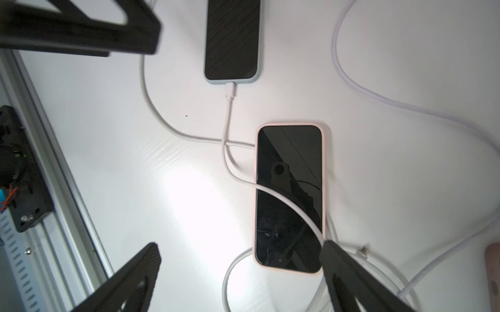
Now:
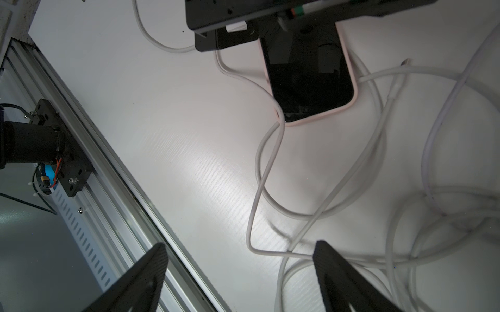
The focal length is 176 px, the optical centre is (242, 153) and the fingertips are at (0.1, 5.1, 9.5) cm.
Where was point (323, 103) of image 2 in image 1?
[294, 263]
